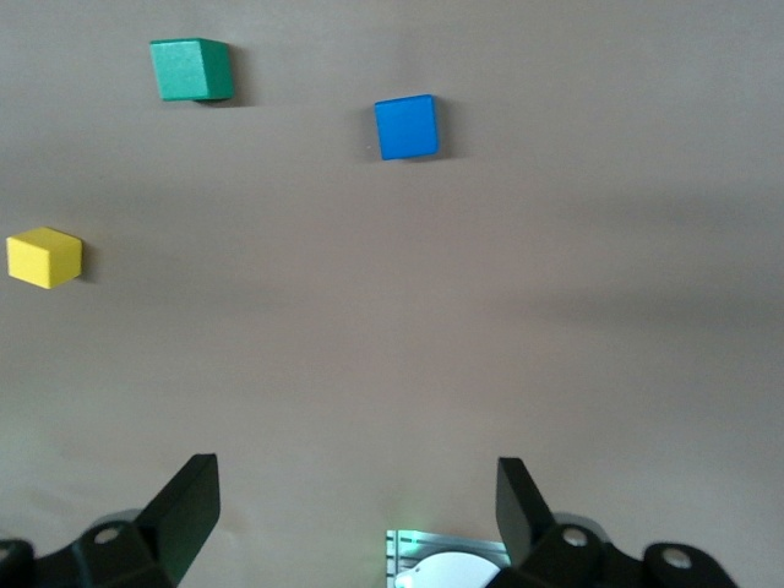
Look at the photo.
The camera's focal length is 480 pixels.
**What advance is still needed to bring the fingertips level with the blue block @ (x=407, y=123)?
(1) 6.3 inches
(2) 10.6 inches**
2

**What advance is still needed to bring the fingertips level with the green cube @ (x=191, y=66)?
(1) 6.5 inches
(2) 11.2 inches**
2

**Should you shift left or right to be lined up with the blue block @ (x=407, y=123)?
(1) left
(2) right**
2

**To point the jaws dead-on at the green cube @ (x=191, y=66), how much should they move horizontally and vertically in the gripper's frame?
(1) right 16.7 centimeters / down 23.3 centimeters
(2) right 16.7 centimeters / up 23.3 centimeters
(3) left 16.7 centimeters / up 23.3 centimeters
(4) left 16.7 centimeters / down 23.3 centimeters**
3

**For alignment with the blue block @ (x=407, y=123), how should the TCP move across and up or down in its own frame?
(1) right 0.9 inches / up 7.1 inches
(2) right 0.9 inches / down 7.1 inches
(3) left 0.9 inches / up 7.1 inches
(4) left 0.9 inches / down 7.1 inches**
1

